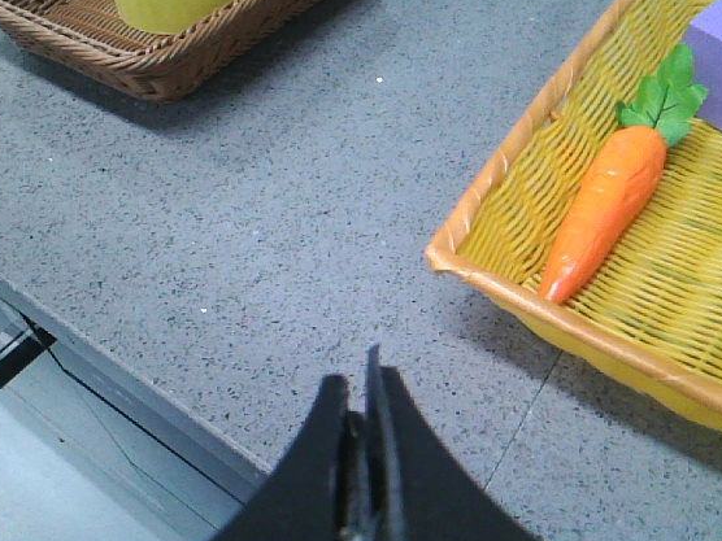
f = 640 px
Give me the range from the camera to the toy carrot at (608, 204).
14.0 in.
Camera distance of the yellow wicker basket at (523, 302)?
10.9 in.
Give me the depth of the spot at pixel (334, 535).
2.7 in.
